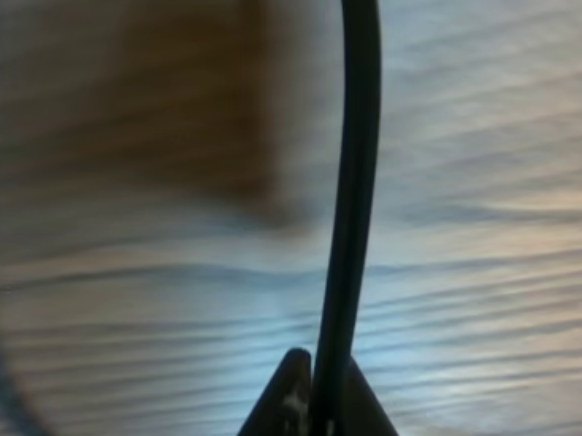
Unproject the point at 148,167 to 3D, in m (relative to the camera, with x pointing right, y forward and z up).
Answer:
(-0.029, 0.108, 0.011)

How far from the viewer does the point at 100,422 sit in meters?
0.133

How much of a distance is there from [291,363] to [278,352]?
4.2 cm

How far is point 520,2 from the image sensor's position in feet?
0.324

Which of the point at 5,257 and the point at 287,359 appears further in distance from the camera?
the point at 5,257

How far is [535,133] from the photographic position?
11.0 centimetres

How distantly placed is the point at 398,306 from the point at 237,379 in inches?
1.73

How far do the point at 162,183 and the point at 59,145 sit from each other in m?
0.021

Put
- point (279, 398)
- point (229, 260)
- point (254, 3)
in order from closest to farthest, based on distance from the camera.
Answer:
point (279, 398)
point (254, 3)
point (229, 260)

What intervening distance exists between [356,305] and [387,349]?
22 millimetres

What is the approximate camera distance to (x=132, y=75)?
101 millimetres

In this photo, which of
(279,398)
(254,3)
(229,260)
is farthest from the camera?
(229,260)

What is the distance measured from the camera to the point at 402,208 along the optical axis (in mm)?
115

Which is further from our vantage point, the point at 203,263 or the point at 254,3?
the point at 203,263

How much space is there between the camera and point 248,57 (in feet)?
0.330

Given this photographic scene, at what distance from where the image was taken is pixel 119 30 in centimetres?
9.7

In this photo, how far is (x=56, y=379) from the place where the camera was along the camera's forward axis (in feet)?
0.418

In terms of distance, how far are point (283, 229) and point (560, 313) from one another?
0.076 m

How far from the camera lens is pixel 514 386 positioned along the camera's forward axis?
0.138 meters

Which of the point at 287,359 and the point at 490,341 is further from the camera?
the point at 490,341

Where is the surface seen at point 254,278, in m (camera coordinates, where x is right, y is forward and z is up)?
(-0.008, 0.120, -0.014)

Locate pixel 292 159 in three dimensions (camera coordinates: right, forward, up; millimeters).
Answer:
(0, 109, 12)

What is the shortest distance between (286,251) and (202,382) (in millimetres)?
41
